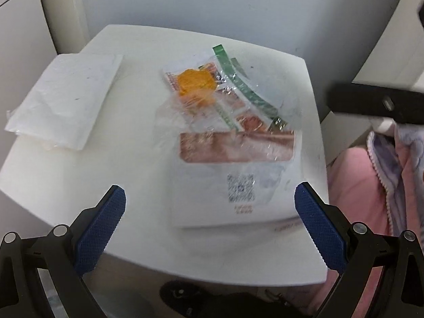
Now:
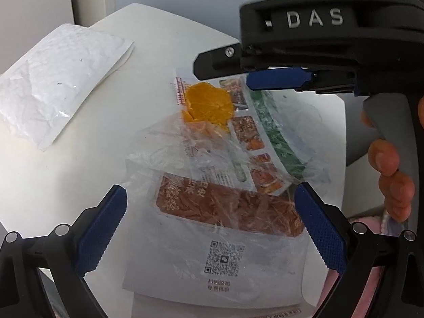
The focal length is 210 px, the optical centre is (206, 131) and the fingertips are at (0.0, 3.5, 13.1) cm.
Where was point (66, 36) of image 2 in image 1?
[66, 63]
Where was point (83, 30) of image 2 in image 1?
[78, 55]
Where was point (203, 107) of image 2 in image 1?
[192, 88]
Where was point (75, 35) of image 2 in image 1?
[73, 61]
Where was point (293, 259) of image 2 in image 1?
[293, 178]
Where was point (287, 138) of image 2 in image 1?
[261, 94]
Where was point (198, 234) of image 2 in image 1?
[216, 172]
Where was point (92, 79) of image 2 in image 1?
[102, 89]
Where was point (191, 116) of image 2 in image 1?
[186, 96]
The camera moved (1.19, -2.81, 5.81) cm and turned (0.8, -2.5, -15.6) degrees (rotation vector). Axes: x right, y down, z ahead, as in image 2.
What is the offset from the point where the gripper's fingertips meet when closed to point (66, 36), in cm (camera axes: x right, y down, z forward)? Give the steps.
In image 1: (66, 63)
Lens distortion: too large to triangulate
Estimated depth ~ 19.7 cm
Right of the camera ~ -17.2 cm
Down from the camera ~ -11.7 cm
Offset = (right, down, depth) - fingertips = (-17.2, -11.7, 19.7) - (0.0, 3.5, 13.1) = (-17.2, -15.2, 6.6) cm
Would closing now pinch that exact spot? no
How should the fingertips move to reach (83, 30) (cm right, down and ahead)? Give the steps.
In image 1: (78, 55)
Lens distortion: too large to triangulate
Estimated depth ~ 21.1 cm
Right of the camera ~ -15.7 cm
Down from the camera ~ -12.9 cm
Offset = (right, down, depth) - fingertips = (-15.7, -12.9, 21.1) - (0.0, 3.5, 13.1) = (-15.7, -16.4, 8.0) cm
Would closing now pinch that exact spot? no
